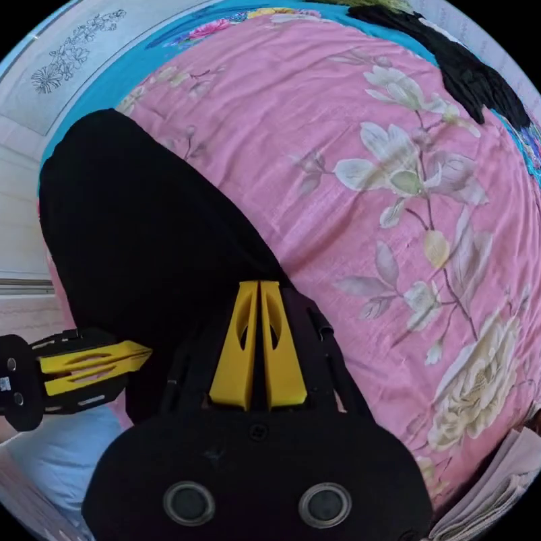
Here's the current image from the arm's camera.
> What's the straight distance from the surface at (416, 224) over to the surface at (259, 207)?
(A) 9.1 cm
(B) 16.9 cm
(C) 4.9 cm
B
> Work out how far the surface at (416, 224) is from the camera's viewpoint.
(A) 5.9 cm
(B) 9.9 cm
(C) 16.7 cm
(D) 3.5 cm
C
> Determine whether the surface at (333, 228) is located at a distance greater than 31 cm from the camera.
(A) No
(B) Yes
A
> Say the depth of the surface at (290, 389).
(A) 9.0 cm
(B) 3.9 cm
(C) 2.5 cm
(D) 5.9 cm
D
